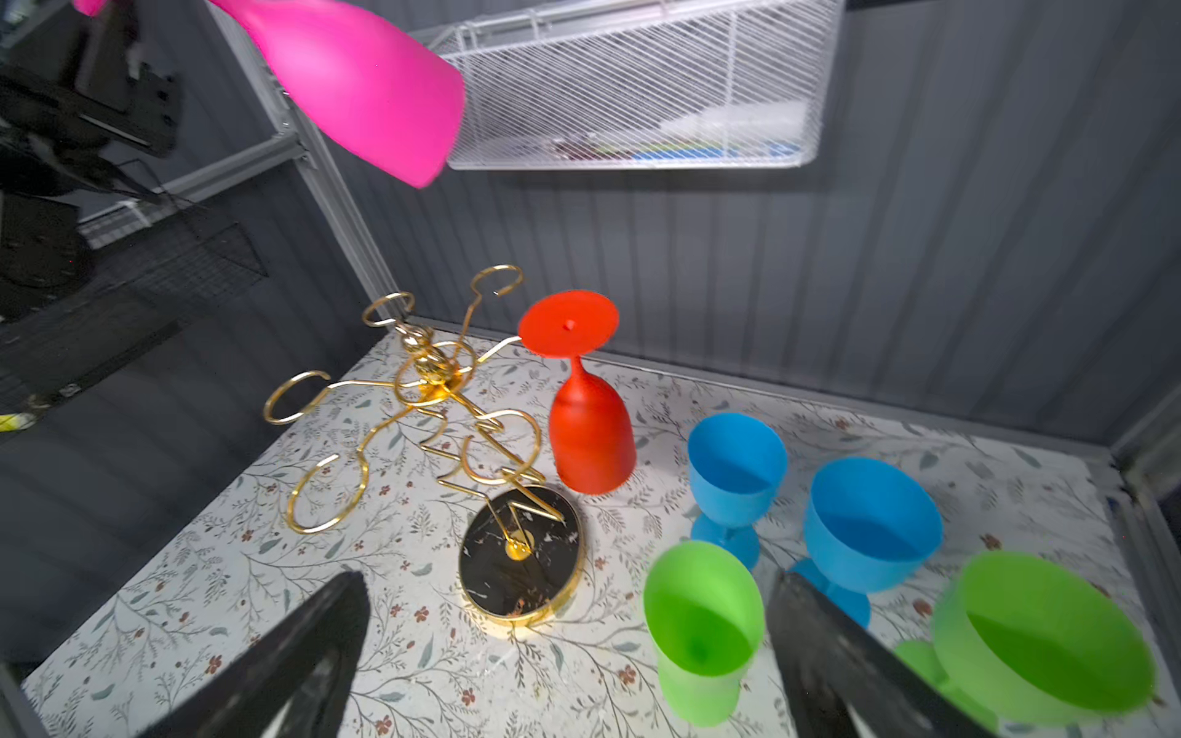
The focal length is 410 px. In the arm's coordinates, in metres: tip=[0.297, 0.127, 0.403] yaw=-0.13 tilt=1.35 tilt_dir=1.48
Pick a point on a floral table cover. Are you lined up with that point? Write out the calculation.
Floral table cover: at (449, 678)
Going straight down, the gripper lands: below the image
Error right in the image: about -0.189 m
Error up in the image: about 0.095 m
Image right, in the arm's axes = (cos(yaw), sin(yaw)) = (cos(-0.13), sin(-0.13)) = (0.992, -0.130)
Image up, in the arm's axes = (-sin(yaw), cos(yaw)) = (0.130, 0.992)
Move = error right * image right + error up * image up = -0.189 * (0.992, -0.130) + 0.095 * (0.130, 0.992) = (-0.175, 0.119) m
Goal = tip + move = (0.297, 0.127) + (-0.175, 0.119) = (0.122, 0.246) m
Length of the move = sqrt((-0.175)^2 + 0.119^2) = 0.212 m
Lined up (within 0.02 m)? 0.212 >= 0.02, so no
